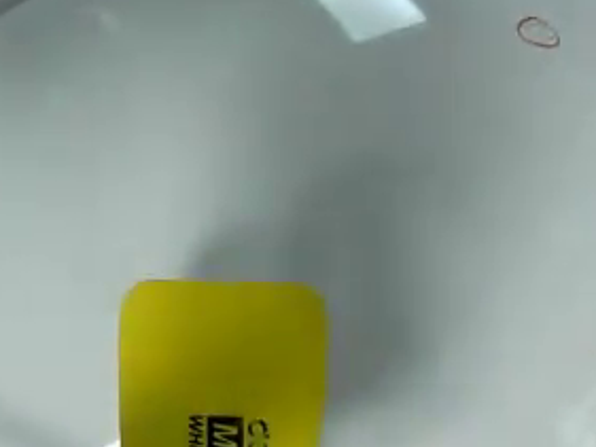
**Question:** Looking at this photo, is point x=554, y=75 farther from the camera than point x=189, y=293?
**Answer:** Yes

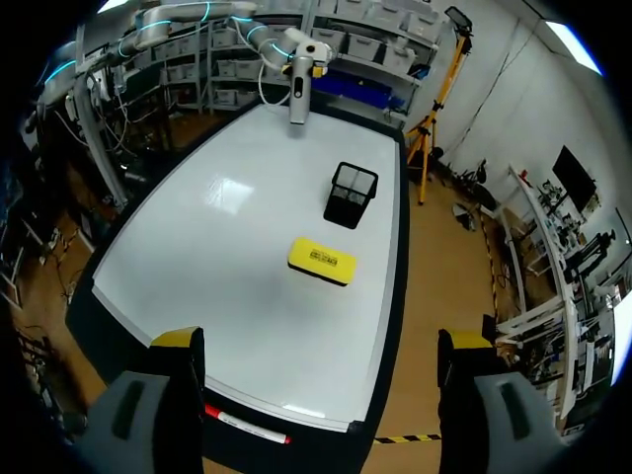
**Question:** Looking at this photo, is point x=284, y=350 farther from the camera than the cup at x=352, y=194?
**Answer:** No

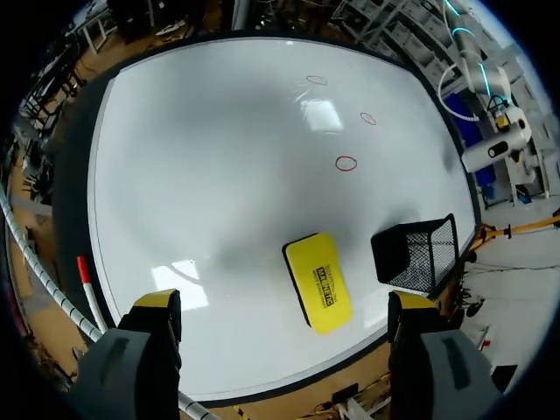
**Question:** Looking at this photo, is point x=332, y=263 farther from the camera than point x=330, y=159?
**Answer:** No

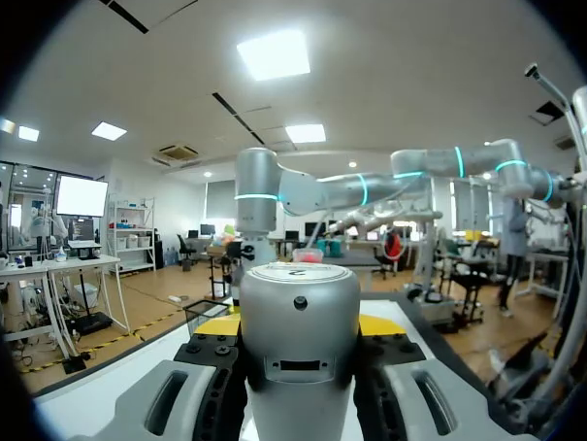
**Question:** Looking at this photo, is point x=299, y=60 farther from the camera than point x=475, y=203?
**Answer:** No

